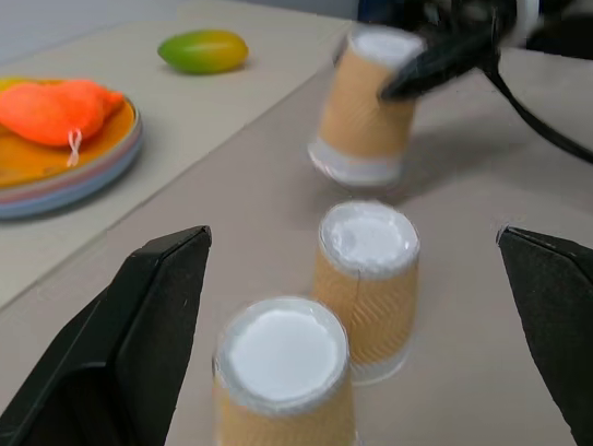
camera proximity the surface at <413, 37> vs the surface at <163, 144>:
The surface at <413, 37>
camera proximity the surface at <15, 89> vs the surface at <283, 96>:
The surface at <15, 89>
camera proximity the surface at <347, 94> vs the surface at <275, 136>:
The surface at <347, 94>
the surface at <490, 15> camera distance:
25.2 centimeters
spatial distance the surface at <347, 94> to the surface at <490, 15>:
9.8 centimeters
the surface at <163, 144>–the surface at <413, 37> distance:
27.5 centimeters
